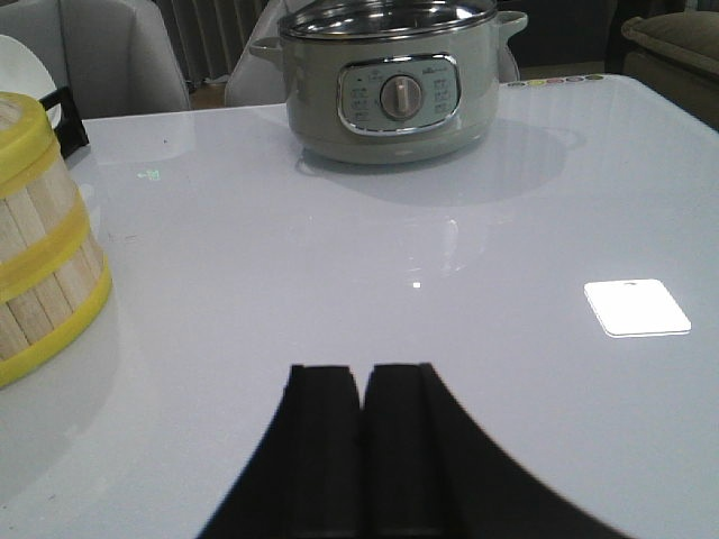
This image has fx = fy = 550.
What's the length of the vector from the spot at (631, 257) to the spot at (163, 469), in centimetres? Round it.
35
Depth estimate for the spot at (163, 469), please. Give it in centimetres. Round it.
30
what is distance between the spot at (288, 262) and the spot at (198, 160)
Give it in centimetres. Round it.
29
Give me the depth of the spot at (494, 173). Give it in centimetres. Round it.
57
Can you tell how far the spot at (288, 262) is from the camera, in centimetres? Round it.
46
